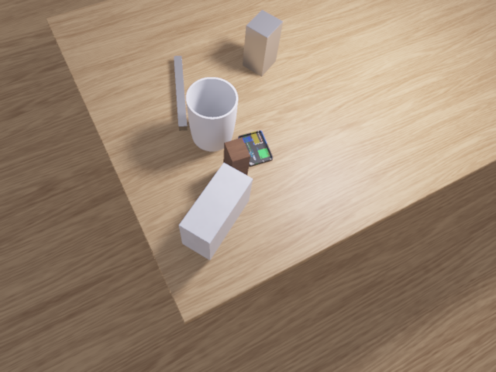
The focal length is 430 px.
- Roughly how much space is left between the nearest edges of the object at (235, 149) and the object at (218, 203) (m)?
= 0.014
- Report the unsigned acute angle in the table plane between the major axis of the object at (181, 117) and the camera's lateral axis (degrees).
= 83
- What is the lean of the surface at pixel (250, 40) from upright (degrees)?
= 0
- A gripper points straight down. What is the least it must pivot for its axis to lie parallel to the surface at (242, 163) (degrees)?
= 1
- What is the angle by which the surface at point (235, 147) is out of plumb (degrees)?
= 90
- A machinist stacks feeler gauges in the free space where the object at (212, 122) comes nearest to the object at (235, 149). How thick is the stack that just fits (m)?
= 0.045
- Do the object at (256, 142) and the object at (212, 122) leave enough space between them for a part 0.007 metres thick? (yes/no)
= Yes
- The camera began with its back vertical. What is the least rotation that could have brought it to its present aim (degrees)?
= 63
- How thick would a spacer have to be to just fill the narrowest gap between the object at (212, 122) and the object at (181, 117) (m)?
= 0.012
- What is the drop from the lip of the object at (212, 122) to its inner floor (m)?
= 0.162
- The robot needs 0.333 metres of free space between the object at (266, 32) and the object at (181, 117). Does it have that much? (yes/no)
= No
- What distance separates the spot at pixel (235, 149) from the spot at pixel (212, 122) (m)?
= 0.088
